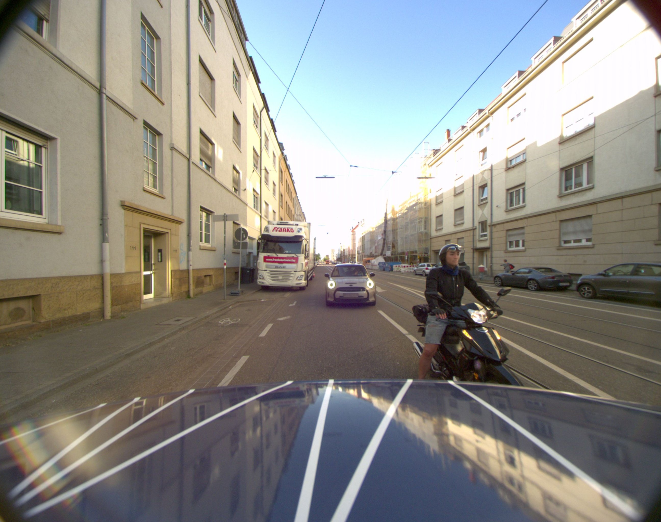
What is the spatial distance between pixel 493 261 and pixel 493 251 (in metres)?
0.84

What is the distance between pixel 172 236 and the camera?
816cm

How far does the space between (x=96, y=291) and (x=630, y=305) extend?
55.8 feet

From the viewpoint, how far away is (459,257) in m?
24.8

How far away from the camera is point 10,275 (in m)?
3.94

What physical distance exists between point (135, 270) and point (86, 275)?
1373 millimetres

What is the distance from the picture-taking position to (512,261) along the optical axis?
17.9 meters

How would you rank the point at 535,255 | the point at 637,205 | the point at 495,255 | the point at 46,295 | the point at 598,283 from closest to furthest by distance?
the point at 46,295 < the point at 598,283 < the point at 637,205 < the point at 535,255 < the point at 495,255

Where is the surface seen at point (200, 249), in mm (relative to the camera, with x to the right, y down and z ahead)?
(-5626, -592, 9906)

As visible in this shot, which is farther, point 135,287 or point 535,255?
point 535,255

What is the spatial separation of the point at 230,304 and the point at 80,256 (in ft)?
13.8

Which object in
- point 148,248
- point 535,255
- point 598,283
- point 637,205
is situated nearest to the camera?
point 148,248

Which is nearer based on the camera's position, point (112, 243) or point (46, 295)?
point (46, 295)

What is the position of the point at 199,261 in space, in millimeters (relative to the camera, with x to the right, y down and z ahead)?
(-5706, -73, 10035)

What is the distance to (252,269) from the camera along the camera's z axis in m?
15.5

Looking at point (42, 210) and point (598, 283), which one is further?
point (598, 283)

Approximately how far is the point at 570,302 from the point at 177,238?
15.7m

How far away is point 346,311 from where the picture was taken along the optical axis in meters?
7.66

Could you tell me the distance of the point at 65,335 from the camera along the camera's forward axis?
15.5 feet

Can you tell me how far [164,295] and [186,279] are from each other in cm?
116

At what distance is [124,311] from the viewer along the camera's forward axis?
6148 millimetres

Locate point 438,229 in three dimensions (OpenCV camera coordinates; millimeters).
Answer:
(13378, -4226, 29032)

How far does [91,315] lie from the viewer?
17.3 ft
